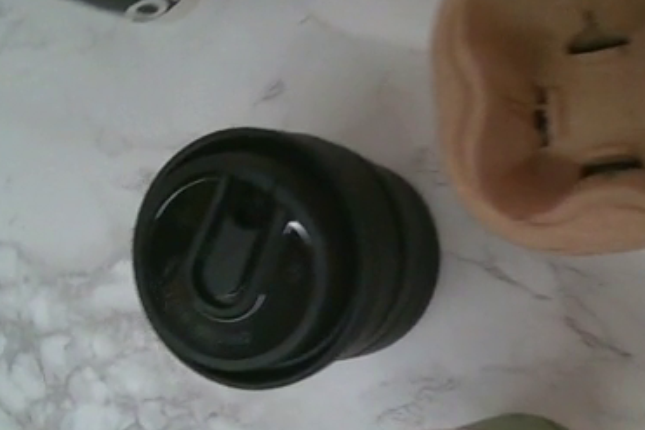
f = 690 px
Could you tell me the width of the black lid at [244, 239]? My estimate is 0.07 m.
